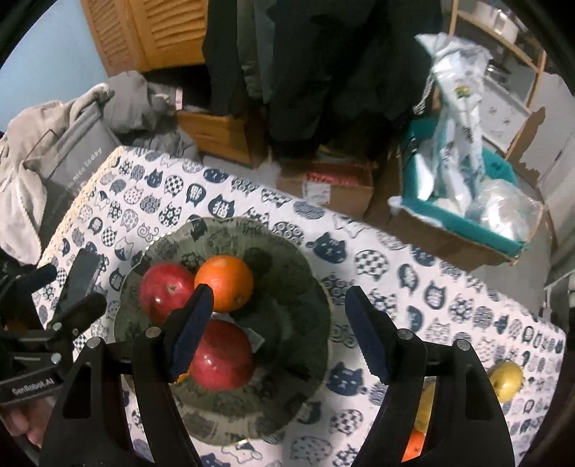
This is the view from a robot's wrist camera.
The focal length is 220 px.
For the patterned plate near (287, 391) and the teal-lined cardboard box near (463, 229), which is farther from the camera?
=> the teal-lined cardboard box
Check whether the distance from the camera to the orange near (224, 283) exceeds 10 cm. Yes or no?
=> yes
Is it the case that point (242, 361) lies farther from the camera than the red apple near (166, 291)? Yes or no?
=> no
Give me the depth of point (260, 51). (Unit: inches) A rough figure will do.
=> 12 in
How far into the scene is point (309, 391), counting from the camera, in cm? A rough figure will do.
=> 18 cm
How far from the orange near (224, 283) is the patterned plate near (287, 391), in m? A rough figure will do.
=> 0.13 m
